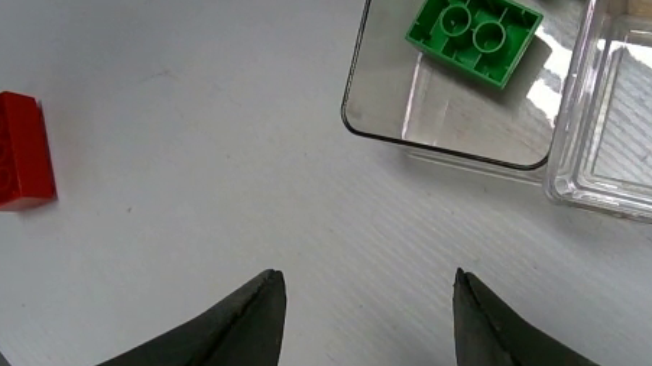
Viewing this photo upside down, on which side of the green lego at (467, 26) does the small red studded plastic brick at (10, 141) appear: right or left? right
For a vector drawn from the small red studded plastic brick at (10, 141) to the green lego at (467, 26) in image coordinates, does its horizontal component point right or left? right
